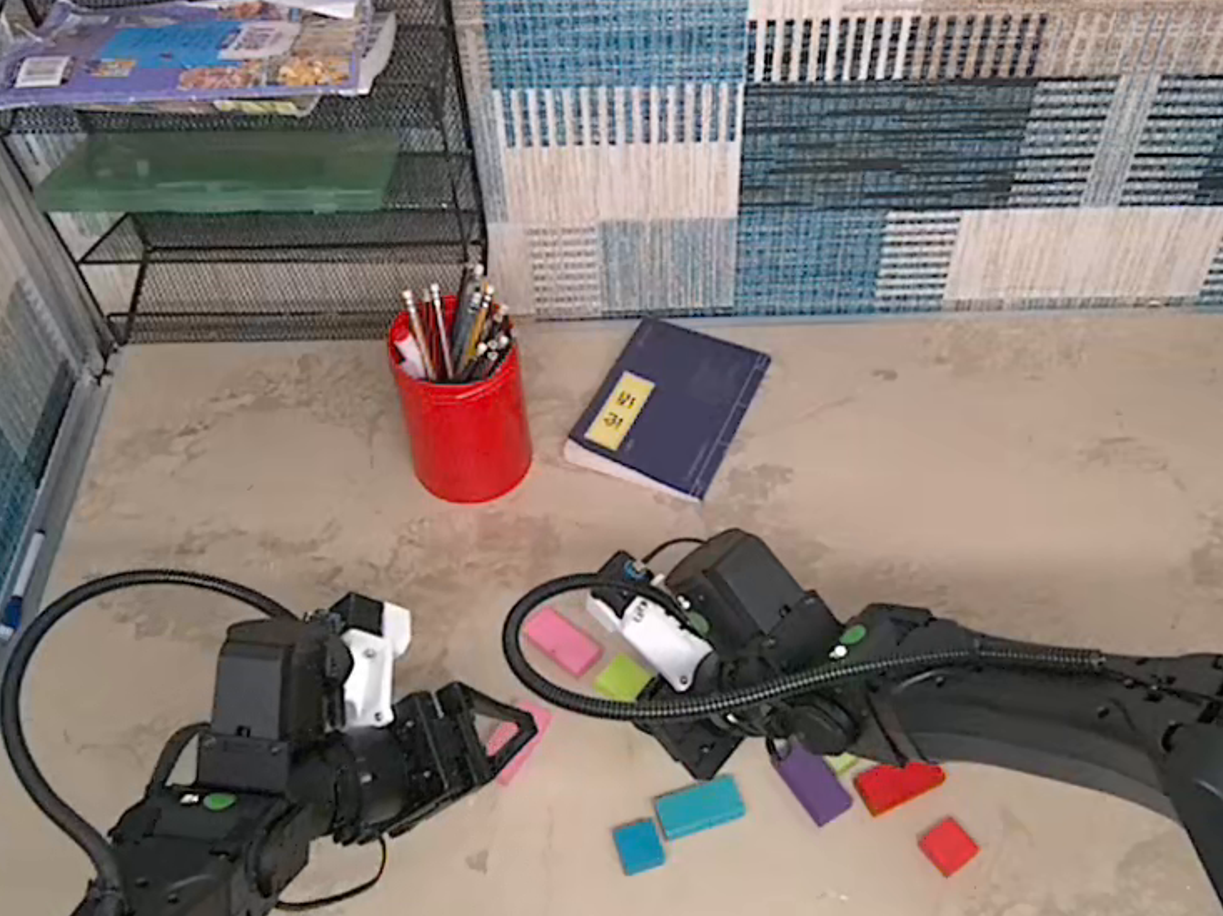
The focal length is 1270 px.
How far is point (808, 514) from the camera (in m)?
1.125
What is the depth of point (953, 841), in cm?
90.1
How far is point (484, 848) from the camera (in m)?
0.910
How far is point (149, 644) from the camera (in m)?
1.026
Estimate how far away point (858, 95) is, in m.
1.089
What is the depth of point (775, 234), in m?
1.203
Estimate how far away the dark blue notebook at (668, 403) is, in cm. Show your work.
True size ≈ 14.9 cm
Edge pixels: (595, 372), (742, 434)
Size in the image = sqrt((742 - 595)^2 + (434 - 372)^2) = 160 px
Distance from the camera = focal length * true size / size in the image = 1270 * 14.9 / 160 = 118.3 cm
